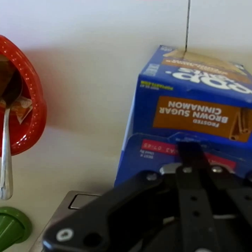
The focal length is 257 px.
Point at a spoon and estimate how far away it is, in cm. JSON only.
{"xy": [6, 164], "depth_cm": 29.5}
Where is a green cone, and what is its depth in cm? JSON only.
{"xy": [7, 229], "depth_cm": 39.5}
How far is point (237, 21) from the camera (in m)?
0.252
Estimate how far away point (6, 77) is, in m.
0.297
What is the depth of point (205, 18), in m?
0.255
